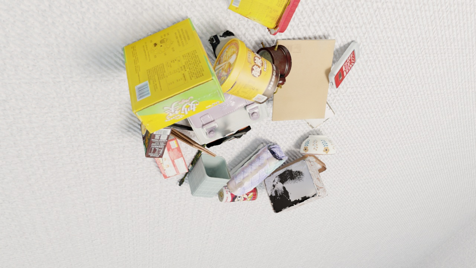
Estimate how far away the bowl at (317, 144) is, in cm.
111.3
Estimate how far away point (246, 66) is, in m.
0.68
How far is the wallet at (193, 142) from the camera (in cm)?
89.8
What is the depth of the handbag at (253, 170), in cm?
108.8
